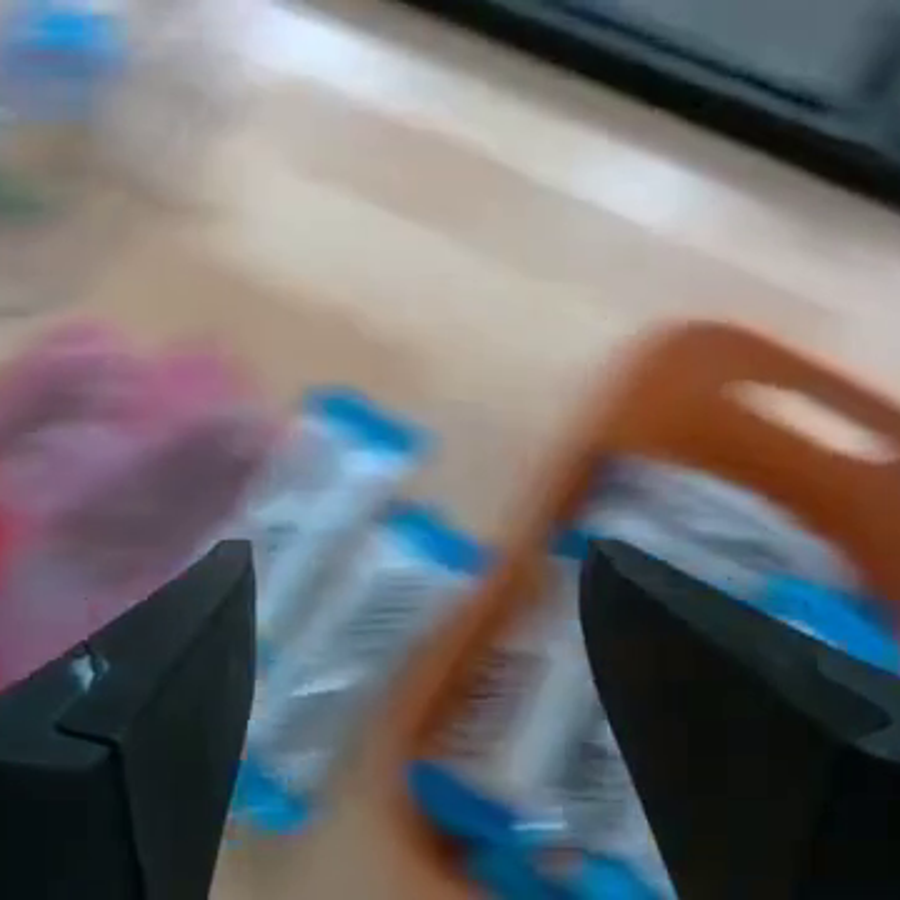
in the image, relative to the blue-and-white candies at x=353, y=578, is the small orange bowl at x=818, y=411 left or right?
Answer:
Right.
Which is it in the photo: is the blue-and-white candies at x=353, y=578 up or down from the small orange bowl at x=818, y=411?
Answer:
Down.
